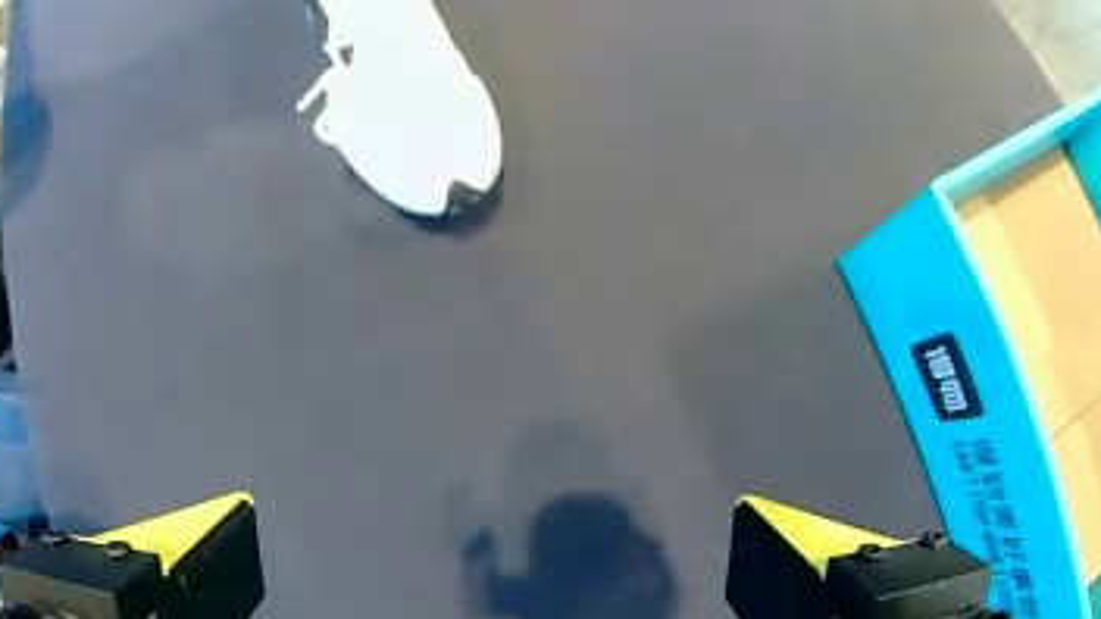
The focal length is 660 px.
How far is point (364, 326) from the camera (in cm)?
44.5
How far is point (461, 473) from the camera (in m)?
0.414
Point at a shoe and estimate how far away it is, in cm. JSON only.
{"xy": [395, 101], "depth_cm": 40.8}
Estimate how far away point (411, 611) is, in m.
0.390
